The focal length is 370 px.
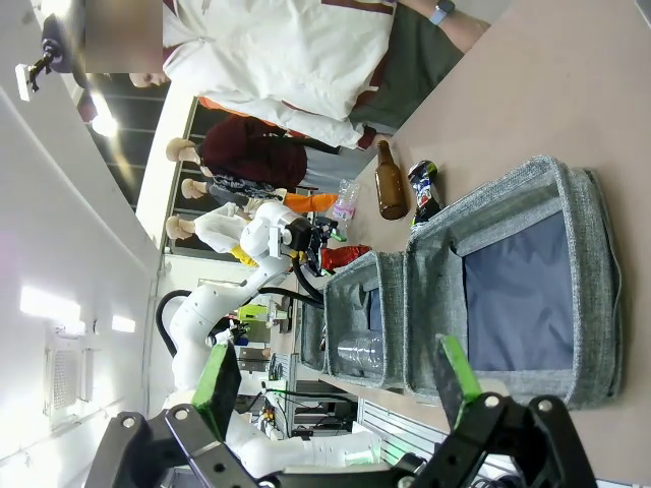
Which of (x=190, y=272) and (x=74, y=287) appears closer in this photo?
(x=74, y=287)

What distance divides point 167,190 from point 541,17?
5995mm

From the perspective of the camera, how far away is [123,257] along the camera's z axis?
12.961 feet

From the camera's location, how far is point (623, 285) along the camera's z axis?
25.5 cm

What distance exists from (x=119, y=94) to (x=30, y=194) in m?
3.352

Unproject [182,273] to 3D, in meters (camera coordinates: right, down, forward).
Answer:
(-2.218, 0.346, 5.403)

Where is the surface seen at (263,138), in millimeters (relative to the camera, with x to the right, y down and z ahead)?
(-361, -656, 2054)

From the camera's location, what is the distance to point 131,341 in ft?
13.987

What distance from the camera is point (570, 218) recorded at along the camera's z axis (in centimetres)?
24.6

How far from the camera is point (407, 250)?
0.517 meters

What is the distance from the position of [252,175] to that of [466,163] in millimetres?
1720

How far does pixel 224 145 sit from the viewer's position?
1994 millimetres

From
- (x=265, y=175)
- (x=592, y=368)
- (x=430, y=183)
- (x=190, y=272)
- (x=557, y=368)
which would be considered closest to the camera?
(x=592, y=368)

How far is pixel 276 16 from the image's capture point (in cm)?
63.2

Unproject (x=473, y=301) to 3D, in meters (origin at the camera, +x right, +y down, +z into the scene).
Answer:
(0.199, 0.067, 0.468)

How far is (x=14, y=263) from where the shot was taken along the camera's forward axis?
1750 millimetres

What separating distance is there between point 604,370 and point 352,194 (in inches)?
34.10

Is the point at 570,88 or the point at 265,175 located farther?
the point at 265,175

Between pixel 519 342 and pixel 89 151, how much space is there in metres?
3.434

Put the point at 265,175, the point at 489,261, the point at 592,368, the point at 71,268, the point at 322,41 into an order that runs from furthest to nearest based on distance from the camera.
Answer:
1. the point at 71,268
2. the point at 265,175
3. the point at 322,41
4. the point at 489,261
5. the point at 592,368

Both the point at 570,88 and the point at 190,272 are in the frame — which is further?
the point at 190,272

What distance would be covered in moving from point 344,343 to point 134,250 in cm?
434.8

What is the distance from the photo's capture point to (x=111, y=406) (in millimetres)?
3382
